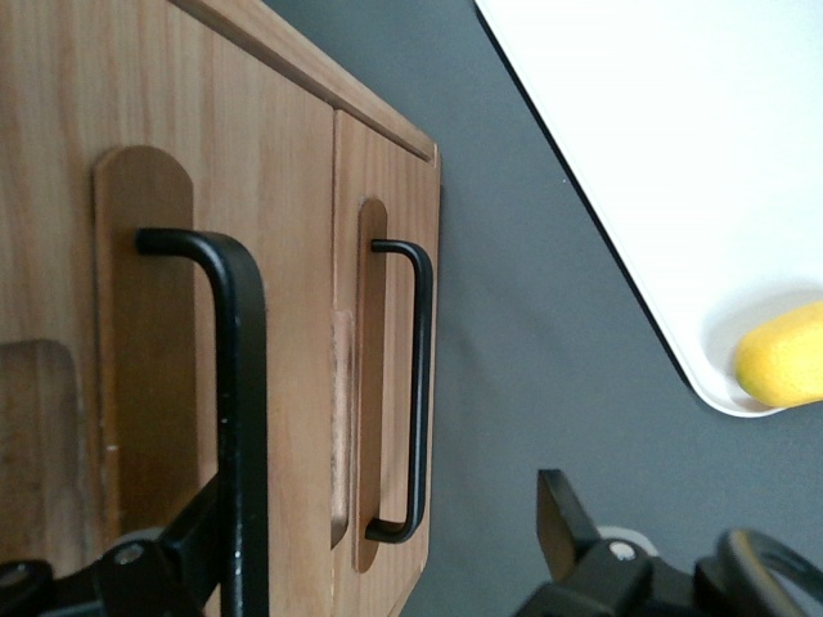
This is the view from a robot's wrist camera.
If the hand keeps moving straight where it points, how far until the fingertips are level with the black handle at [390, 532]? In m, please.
0.114
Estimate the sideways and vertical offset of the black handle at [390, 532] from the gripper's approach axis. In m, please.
left 0.006, down 0.089
